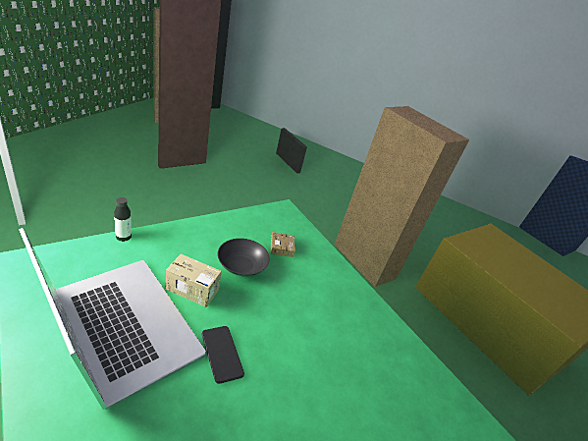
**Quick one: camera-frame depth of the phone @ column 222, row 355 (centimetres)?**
The phone @ column 222, row 355 sits 90.3 cm from the camera.

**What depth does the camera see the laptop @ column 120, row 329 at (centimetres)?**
Relative to the camera, the laptop @ column 120, row 329 sits at a depth of 88.6 cm.

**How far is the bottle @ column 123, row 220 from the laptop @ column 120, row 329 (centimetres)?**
The estimated distance from the laptop @ column 120, row 329 to the bottle @ column 123, row 220 is 33.7 cm.

